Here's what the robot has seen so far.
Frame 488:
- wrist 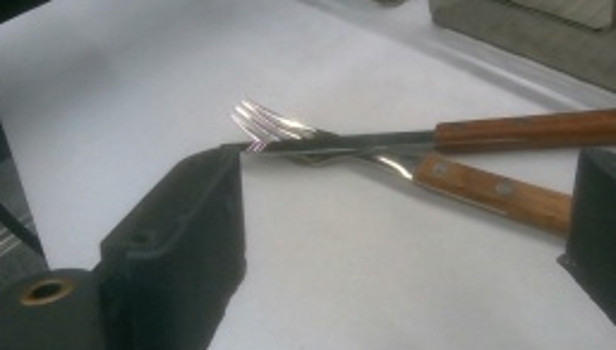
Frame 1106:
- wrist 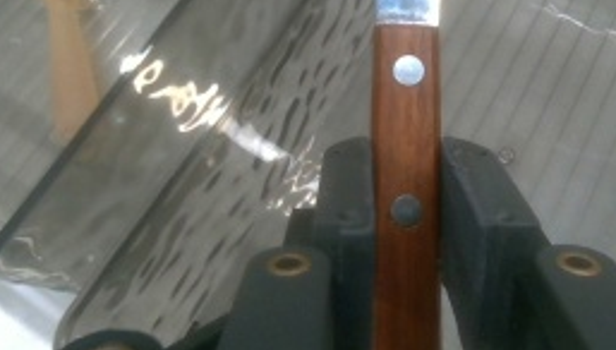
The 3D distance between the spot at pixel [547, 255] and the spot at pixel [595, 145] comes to 15.7 centimetres.
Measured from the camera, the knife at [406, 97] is 8.8 centimetres away.
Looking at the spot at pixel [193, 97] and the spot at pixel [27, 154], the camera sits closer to the spot at pixel [193, 97].
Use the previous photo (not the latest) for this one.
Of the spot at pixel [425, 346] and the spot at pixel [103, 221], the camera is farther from the spot at pixel [103, 221].
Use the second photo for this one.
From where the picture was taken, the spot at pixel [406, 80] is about 8.8 centimetres away.
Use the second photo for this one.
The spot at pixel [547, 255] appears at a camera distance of 6.7 centimetres.
